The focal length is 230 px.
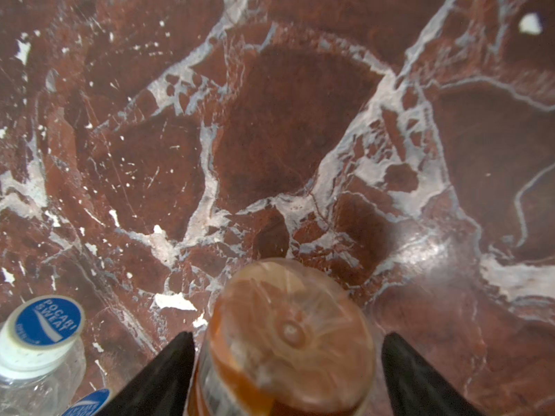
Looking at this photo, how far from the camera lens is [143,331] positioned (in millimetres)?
151

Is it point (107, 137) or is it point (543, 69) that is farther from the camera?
point (107, 137)

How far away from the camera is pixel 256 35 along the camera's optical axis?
10.6cm

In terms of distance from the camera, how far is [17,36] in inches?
5.35

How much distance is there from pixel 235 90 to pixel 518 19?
0.11m

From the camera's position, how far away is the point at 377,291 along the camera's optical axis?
0.11 metres

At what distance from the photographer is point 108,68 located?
0.13 m

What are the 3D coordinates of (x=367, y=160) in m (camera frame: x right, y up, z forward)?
(0.040, 0.020, 0.104)

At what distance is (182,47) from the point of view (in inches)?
4.52

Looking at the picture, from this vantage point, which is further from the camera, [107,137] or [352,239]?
[107,137]

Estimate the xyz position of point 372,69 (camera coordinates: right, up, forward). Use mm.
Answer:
(40, 54, 97)

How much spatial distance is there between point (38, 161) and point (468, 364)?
0.26 m

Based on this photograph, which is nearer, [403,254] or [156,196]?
[403,254]

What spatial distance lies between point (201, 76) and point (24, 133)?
4.77 inches

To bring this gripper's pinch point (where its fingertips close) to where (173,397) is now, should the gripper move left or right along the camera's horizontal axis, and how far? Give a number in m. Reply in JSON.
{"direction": "left", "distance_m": 0.037}

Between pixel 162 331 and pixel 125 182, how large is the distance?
0.09m

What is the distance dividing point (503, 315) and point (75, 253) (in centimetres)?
23.7

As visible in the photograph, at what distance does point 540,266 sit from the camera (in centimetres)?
9.4

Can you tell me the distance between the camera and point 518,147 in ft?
0.29

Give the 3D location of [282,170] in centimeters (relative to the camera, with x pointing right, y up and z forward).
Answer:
(0.2, 1.7, 11.3)

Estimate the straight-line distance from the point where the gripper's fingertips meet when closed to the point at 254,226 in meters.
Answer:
0.05

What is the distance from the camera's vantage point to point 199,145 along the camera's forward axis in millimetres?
121

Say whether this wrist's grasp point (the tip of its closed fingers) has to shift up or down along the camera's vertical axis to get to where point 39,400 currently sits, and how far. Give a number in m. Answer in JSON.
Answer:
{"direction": "down", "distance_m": 0.045}

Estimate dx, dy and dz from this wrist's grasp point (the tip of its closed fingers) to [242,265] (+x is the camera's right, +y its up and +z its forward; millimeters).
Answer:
(-20, 22, 33)

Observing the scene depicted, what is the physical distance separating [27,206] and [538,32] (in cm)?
27.3
